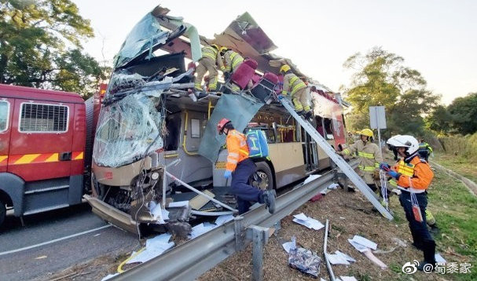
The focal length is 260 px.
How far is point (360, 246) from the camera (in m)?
3.450
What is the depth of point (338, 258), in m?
3.035
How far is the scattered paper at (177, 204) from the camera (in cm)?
354.2
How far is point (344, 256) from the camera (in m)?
3.149
